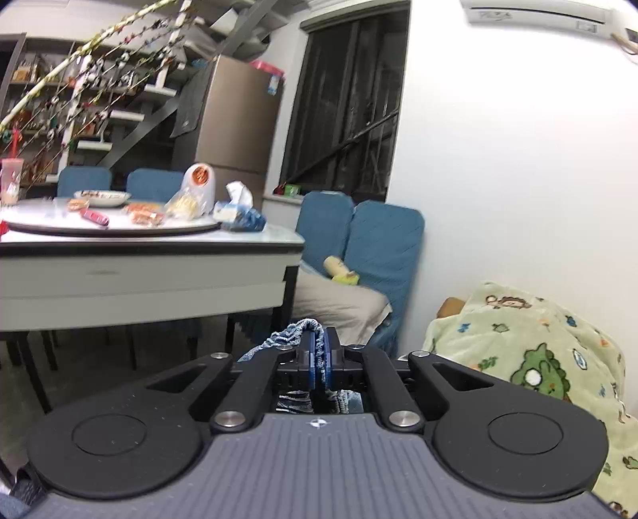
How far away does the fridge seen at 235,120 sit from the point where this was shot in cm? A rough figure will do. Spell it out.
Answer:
one hundred sixty-four centimetres
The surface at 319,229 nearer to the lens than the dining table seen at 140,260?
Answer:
no
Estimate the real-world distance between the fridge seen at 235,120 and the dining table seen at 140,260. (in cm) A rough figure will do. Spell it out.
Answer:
one hundred forty-two centimetres
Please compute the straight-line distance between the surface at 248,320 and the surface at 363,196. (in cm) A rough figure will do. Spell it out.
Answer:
eighty-six centimetres
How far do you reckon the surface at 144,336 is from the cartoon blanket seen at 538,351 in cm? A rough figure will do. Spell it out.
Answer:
one hundred seventy-five centimetres
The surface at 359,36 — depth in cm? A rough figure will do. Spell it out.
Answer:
one hundred forty-nine centimetres
